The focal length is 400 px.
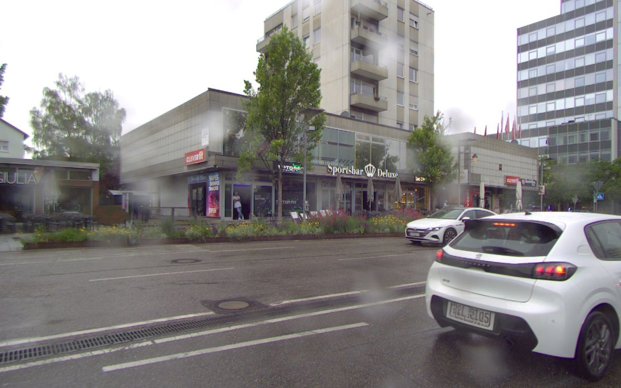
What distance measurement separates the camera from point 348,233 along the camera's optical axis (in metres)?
17.4

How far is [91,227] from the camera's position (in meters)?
12.6

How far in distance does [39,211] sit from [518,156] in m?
43.6

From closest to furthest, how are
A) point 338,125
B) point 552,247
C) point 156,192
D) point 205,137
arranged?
point 552,247
point 205,137
point 338,125
point 156,192

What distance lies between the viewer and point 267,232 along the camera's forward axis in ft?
51.4

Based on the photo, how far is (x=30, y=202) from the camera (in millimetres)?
30558

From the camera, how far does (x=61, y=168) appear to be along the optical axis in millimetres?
27949

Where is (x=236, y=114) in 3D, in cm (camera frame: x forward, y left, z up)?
(2834, 520, 537)

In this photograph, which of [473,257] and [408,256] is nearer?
[473,257]

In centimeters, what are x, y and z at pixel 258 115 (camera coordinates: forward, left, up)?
(2229, 290, 420)

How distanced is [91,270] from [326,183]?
911 inches

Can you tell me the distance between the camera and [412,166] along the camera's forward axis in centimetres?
3225

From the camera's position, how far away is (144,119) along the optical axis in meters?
33.9

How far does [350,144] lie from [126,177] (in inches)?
846

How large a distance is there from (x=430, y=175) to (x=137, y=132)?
25414 millimetres

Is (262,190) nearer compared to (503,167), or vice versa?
(262,190)

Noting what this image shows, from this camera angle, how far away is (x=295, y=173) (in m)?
28.6

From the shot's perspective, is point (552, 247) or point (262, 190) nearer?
point (552, 247)

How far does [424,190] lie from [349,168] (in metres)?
11.9

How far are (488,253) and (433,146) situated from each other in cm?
2997

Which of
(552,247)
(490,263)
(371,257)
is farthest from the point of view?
(371,257)

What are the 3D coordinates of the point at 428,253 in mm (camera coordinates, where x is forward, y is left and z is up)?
(3878, -1145, -553)

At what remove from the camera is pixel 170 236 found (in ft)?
45.6
